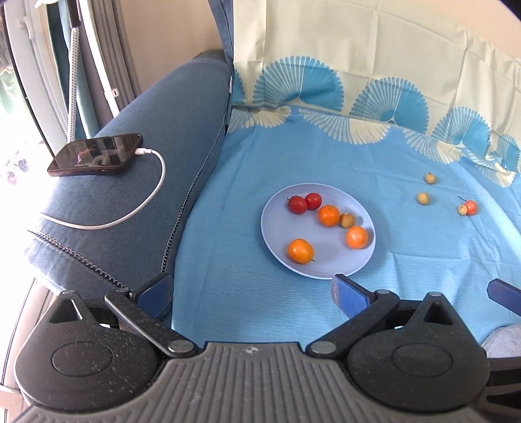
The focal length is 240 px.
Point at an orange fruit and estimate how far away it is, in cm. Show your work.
Position in the image: (328, 213)
Edge pixels: (317, 214), (339, 217)
Span in pixels = sqrt((339 - 317)^2 + (217 - 214)^2) = 22 px
Actual span: about 3.9 cm
Distance = focal length * actual span / span in pixels = 240 * 3.9 / 22 = 42.5 cm
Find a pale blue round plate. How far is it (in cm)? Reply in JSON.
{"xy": [281, 225], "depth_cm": 40.8}
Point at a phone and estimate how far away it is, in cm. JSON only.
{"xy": [105, 155], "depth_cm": 27.9}
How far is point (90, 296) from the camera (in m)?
0.201
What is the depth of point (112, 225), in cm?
24.5
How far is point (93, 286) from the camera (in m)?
0.208
